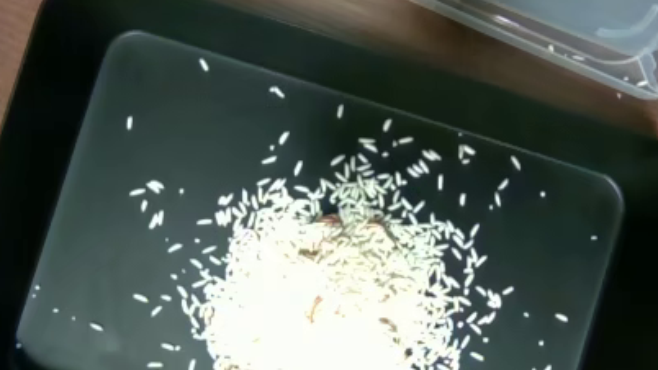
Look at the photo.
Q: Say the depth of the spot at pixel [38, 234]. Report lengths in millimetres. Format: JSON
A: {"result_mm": 229}
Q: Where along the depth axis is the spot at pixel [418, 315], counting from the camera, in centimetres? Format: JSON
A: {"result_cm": 23.4}
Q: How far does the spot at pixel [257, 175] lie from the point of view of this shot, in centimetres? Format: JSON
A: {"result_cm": 23.8}
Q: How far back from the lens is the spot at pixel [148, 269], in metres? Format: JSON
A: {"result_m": 0.233}
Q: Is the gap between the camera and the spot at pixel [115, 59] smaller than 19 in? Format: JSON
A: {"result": true}
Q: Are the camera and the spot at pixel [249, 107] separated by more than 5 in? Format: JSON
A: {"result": true}
